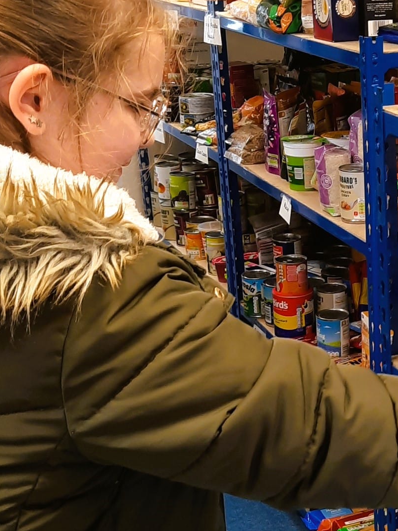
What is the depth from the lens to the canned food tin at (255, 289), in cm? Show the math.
Opposite edges: (258, 265), (255, 317)
Real size across the line of sight ≈ 16.9 cm
Apparent size = sqrt((258 - 255)^2 + (317 - 265)^2) = 52 px
Focal length ≈ 1030 px
Depth = focal length * real size / apparent size = 1030 * 16.9 / 52 = 334.8 cm
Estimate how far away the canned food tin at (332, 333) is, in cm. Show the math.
Opposite edges: (333, 309), (333, 356)
Real size across the line of sight ≈ 13.2 cm
Apparent size = 356 - 309 = 47 px
Depth = focal length * real size / apparent size = 1030 * 13.2 / 47 = 289.3 cm
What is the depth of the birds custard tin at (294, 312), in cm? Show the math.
Opposite edges: (308, 289), (308, 342)
Real size across the line of sight ≈ 15.8 cm
Apparent size = 342 - 289 = 53 px
Depth = focal length * real size / apparent size = 1030 * 15.8 / 53 = 307.1 cm
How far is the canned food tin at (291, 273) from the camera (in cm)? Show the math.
Opposite edges: (292, 255), (292, 295)
Real size across the line of sight ≈ 12.1 cm
Apparent size = 295 - 255 = 40 px
Depth = focal length * real size / apparent size = 1030 * 12.1 / 40 = 311.6 cm
